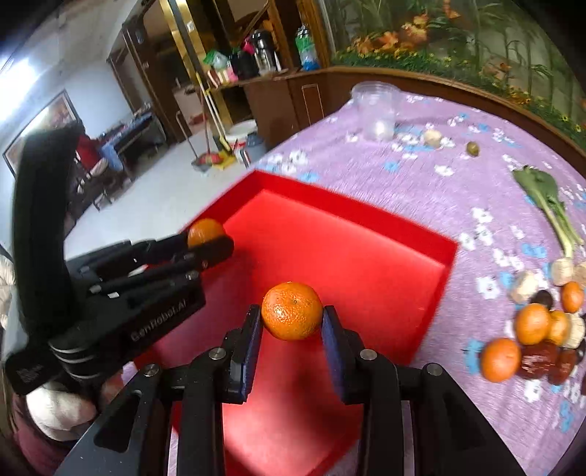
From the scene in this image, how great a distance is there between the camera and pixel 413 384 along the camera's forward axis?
0.061 m

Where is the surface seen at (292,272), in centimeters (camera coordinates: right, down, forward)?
(0.3, 1.7, 19.5)

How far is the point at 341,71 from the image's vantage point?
94.9 cm

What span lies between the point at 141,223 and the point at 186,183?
1.964ft

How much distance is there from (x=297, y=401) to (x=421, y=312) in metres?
0.111

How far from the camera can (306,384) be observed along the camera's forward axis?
13.6 cm

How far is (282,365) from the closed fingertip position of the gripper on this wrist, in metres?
0.049

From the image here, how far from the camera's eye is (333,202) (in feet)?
0.683

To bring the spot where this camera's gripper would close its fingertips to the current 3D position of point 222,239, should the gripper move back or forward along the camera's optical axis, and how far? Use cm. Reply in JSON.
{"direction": "forward", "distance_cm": 3.5}

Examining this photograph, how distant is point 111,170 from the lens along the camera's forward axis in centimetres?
237.5

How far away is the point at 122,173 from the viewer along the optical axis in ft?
8.337

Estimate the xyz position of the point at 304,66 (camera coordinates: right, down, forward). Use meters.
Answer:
(0.090, -1.144, 1.029)

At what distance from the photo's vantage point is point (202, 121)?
10.971 ft

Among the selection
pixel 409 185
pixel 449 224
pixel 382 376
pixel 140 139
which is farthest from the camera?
pixel 140 139

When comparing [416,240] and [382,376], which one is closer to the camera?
[382,376]

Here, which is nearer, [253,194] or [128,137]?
[253,194]

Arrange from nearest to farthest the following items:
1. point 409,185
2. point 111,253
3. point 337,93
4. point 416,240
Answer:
point 111,253 < point 416,240 < point 409,185 < point 337,93

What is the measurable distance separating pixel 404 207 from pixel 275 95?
140.1 centimetres

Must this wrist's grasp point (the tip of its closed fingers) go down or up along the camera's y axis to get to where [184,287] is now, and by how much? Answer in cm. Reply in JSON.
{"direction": "up", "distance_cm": 2.0}

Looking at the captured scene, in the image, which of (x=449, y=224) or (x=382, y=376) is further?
(x=449, y=224)

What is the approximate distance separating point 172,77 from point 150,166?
2.237 metres

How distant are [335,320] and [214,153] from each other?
7.559ft

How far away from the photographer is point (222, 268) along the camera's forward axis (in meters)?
0.215

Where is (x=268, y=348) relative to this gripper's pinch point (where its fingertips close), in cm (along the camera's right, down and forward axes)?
(-1.7, 3.5, 2.9)

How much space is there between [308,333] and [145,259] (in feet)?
0.429

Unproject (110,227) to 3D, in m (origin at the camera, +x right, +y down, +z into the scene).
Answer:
(-2.122, -0.300, 2.021)

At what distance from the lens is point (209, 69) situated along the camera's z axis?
4.244ft
